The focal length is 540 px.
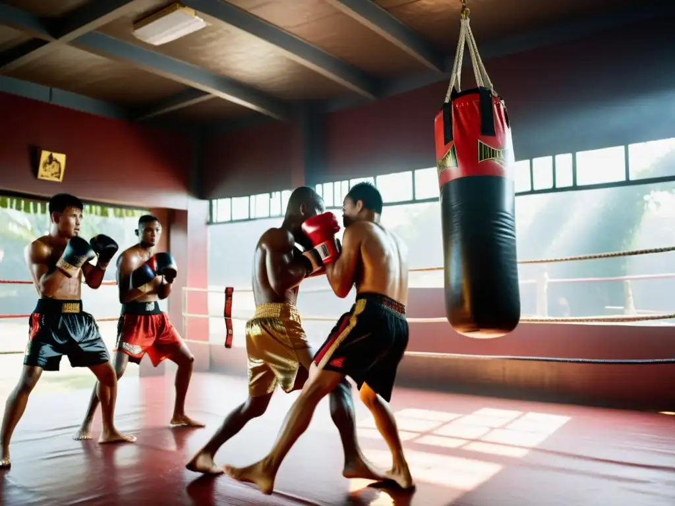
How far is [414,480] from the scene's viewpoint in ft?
7.04

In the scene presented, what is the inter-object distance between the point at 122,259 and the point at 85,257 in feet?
1.94

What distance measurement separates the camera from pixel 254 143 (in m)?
6.06

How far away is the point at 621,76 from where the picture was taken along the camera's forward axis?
379 centimetres

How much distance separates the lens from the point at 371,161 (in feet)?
16.9

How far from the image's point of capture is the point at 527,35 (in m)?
4.23

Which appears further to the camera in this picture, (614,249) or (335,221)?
(614,249)

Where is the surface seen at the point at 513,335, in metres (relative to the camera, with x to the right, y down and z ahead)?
(1.38, 0.65, 4.25)

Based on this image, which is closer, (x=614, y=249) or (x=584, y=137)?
(x=584, y=137)

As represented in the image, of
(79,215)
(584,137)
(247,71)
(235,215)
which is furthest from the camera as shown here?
(235,215)

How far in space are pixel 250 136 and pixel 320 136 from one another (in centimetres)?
96

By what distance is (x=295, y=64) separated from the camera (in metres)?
4.69

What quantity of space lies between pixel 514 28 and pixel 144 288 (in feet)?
10.8

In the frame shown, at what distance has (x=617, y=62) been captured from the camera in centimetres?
381

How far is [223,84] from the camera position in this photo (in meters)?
5.04

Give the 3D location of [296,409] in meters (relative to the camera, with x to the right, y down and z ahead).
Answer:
(-0.14, 0.54, 1.88)

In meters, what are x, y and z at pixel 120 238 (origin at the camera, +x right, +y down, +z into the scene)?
(-6.81, -0.44, 16.94)

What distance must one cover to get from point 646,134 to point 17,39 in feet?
15.5

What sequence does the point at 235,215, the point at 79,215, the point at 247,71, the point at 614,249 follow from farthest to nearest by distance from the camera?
1. the point at 614,249
2. the point at 235,215
3. the point at 247,71
4. the point at 79,215

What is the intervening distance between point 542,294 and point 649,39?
2590 millimetres

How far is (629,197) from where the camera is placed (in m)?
15.2

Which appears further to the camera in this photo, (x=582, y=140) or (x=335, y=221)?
(x=582, y=140)

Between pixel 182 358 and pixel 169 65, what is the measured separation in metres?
2.67
